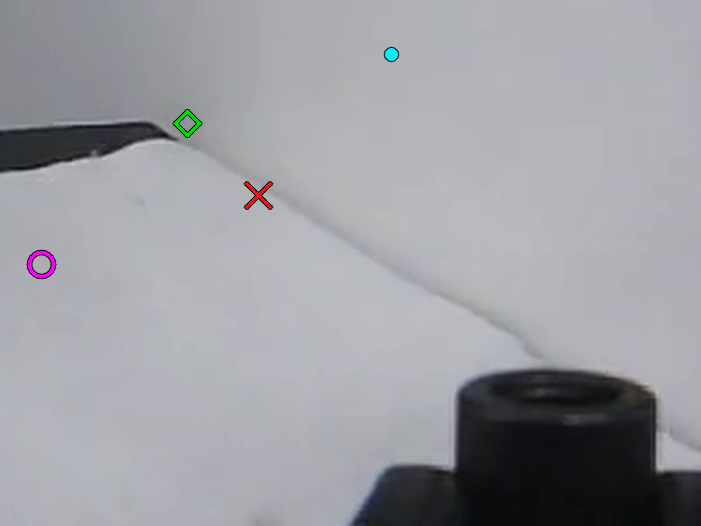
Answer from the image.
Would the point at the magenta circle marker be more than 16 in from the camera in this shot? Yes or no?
Yes.
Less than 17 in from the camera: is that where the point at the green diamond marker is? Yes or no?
No.
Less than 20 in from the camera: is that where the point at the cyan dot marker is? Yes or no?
No.
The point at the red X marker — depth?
36.8 in.
